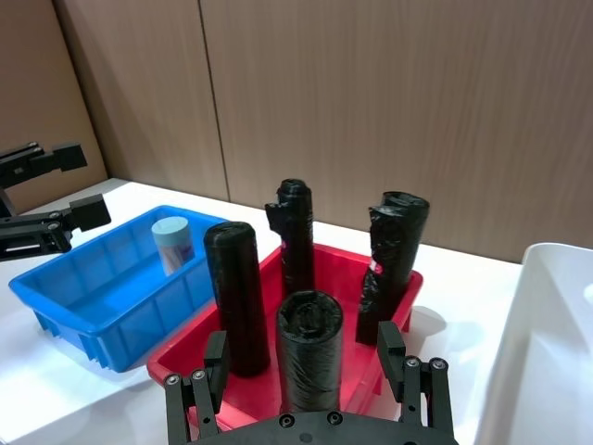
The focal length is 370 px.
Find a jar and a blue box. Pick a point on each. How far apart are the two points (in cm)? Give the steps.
Jar: at (173, 243), depth ≈ 49.3 cm
Blue box: at (84, 292), depth ≈ 49.8 cm
Gap across the image ≈ 14.2 cm
Depth gap = 49.8 − 49.3 = 0.5 cm
Distance = √(gap across the image² + depth gap²) = √(14.2² + 0.5²) = 14.2 cm
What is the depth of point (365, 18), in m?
0.483
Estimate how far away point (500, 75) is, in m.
0.437
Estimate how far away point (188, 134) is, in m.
0.741
